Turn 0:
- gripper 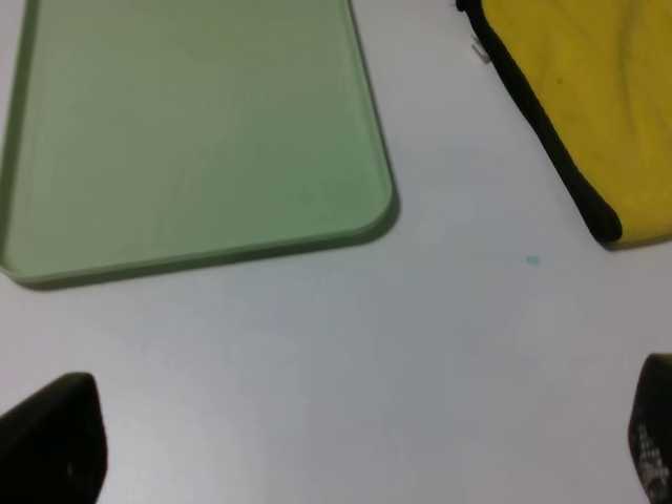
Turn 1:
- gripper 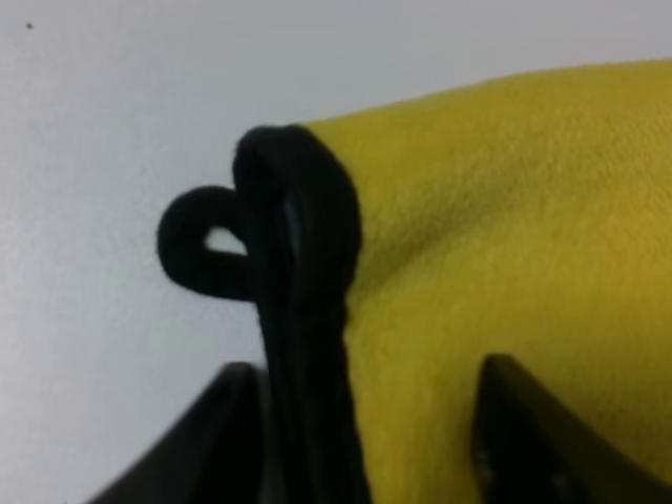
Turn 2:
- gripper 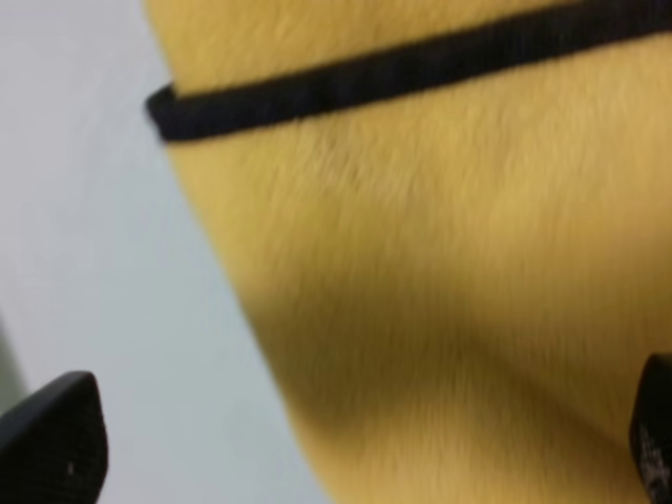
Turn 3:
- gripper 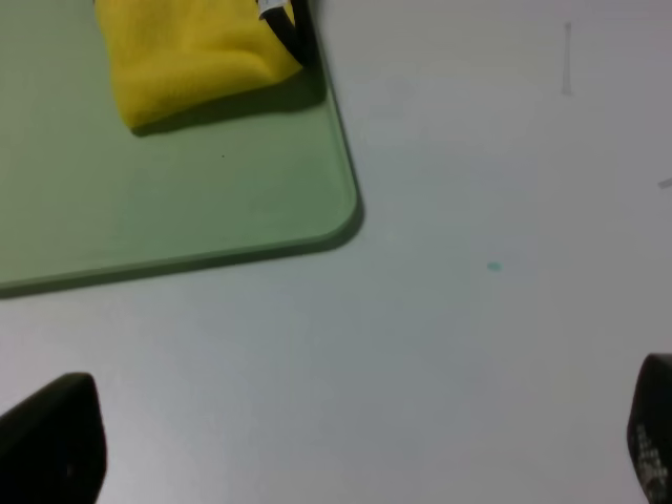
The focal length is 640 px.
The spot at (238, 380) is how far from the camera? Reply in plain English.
332 mm.
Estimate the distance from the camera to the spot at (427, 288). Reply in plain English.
Estimated at 363 mm.
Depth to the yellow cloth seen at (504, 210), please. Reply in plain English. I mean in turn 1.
Depth: 120 mm.
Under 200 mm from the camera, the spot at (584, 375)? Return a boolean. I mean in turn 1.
True
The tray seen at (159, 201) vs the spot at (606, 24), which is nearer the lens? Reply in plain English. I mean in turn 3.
Pretty sure it's the tray seen at (159, 201).
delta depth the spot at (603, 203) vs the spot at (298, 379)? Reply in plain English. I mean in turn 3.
About 52 mm.
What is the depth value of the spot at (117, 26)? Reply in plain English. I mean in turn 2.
It's 167 mm away.
